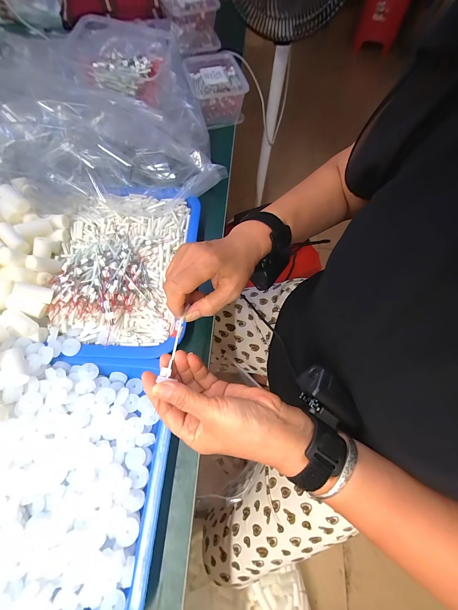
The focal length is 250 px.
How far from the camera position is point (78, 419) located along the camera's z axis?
288 mm

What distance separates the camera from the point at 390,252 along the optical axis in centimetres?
26.2

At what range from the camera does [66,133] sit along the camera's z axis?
14.00 inches

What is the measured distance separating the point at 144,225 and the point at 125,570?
0.410 metres

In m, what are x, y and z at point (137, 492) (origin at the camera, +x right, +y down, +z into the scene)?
(-0.095, 0.195, 0.263)

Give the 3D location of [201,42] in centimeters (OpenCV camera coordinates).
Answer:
(-6.1, -59.0, 57.1)

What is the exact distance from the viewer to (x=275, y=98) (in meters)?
0.783

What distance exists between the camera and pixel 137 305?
350 mm

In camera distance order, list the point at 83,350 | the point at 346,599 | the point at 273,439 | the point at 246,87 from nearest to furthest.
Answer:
the point at 273,439, the point at 83,350, the point at 246,87, the point at 346,599

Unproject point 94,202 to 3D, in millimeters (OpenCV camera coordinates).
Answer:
(-226, -172, 427)

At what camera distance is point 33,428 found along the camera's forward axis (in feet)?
0.886

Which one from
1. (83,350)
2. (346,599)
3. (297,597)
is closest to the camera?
(83,350)

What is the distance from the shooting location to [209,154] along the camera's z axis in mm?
500

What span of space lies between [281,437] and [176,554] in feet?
0.598

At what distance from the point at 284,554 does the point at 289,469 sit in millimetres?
351

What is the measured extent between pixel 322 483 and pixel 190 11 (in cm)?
84.6

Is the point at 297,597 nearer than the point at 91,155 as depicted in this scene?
No

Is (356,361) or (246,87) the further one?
(246,87)

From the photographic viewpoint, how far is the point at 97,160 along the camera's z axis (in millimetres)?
409

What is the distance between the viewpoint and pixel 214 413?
8.57 inches

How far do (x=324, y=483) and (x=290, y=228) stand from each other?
11.05 inches

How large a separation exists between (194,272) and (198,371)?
0.343ft
